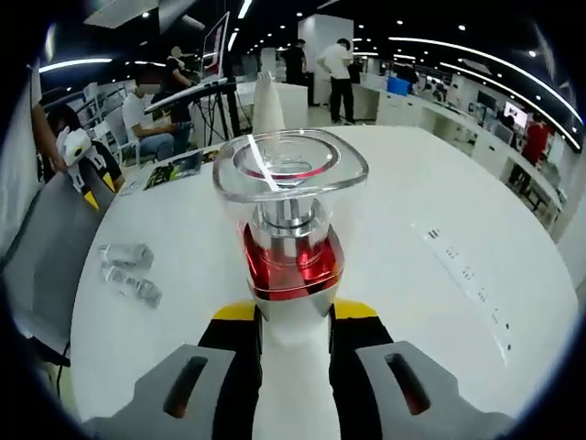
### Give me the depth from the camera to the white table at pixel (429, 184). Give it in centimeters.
About 33.4 cm

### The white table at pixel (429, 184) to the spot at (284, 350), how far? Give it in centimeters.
About 39.8 cm

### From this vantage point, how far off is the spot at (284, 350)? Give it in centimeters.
About 14.2 cm

